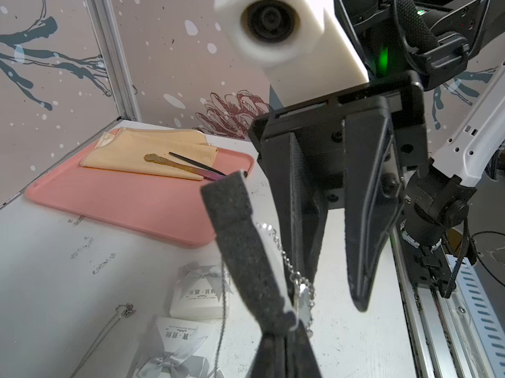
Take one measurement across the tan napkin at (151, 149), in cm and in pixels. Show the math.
True span: about 28.0 cm
Endpoints: (97, 143), (215, 157)
Span in pixels = sqrt((215 - 97)^2 + (157 - 143)^2) = 119 px
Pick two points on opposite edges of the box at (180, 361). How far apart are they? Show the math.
True span: about 7.9 cm
Endpoints: (141, 355), (209, 366)
Span in pixels = sqrt((209 - 141)^2 + (366 - 355)^2) = 69 px
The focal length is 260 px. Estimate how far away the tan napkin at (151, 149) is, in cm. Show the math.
Distance = focal length * true span / span in pixels = 260 * 28.0 / 119 = 61.2 cm
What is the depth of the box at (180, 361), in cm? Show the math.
Distance = focal length * true span / span in pixels = 260 * 7.9 / 69 = 29.8 cm
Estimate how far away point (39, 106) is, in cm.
55.8
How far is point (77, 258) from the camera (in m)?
0.41
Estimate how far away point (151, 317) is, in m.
0.36
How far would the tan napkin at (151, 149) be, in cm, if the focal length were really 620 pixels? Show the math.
Distance = focal length * true span / span in pixels = 620 * 28.0 / 119 = 145.9 cm
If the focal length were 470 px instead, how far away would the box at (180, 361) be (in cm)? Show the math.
Distance = focal length * true span / span in pixels = 470 * 7.9 / 69 = 53.8 cm
